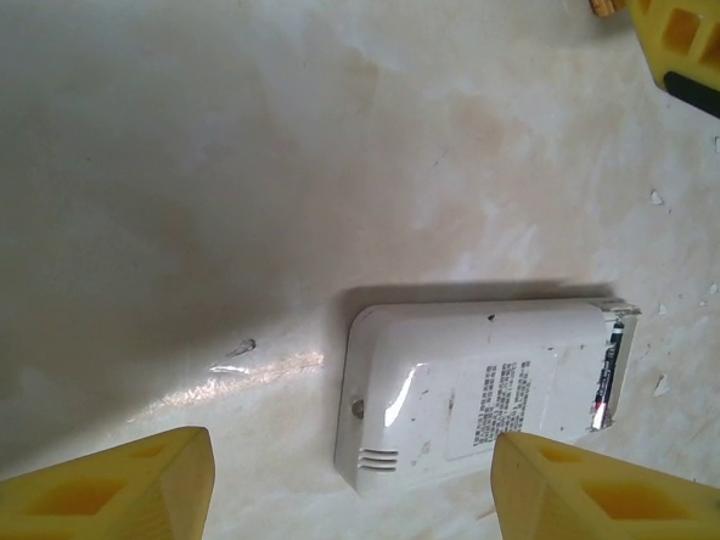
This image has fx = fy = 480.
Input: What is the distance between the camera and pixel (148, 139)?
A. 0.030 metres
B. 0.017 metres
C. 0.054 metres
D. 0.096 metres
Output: D
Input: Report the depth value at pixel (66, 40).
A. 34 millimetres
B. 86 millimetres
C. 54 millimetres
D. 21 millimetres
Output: B
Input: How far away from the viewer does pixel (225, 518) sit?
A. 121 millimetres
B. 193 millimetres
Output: A
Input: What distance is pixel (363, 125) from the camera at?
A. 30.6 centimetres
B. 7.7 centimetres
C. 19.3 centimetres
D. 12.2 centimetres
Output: D
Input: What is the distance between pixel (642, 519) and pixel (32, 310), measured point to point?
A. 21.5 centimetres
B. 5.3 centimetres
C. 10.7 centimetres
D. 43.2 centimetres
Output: C
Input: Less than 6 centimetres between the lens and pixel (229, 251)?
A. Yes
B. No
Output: B
